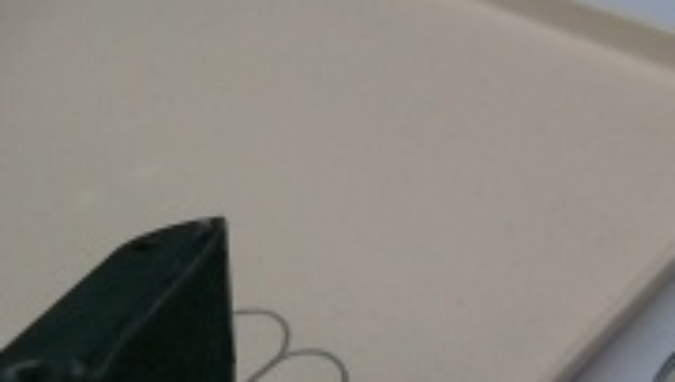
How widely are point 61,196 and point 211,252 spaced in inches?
8.04

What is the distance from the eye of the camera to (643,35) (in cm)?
27.2

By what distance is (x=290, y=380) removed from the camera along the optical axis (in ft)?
0.66

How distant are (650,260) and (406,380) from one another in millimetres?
71

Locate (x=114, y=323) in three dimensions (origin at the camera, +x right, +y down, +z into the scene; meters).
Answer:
(-0.019, 0.012, 0.074)

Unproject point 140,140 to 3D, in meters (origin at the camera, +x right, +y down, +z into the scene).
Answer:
(-0.067, -0.017, 0.295)

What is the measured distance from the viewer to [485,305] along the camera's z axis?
20.5 centimetres

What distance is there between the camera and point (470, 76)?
286mm

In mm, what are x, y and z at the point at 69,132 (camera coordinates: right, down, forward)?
(-94, -21, 309)

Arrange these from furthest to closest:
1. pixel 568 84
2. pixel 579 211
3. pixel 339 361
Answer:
pixel 568 84, pixel 579 211, pixel 339 361

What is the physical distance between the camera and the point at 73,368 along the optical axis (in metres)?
0.07

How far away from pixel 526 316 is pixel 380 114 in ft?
0.34

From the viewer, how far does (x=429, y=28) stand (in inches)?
12.46

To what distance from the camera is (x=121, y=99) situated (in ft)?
1.05

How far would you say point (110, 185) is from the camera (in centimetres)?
27.8

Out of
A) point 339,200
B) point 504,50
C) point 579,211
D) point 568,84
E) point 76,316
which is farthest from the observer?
point 504,50

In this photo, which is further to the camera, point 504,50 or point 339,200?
point 504,50

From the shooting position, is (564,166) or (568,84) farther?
(568,84)

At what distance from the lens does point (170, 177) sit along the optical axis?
0.903ft

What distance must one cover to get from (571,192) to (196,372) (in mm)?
169

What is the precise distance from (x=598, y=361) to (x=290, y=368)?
7.5 centimetres

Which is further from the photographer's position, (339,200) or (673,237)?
(339,200)

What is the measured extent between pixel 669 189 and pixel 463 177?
61 millimetres
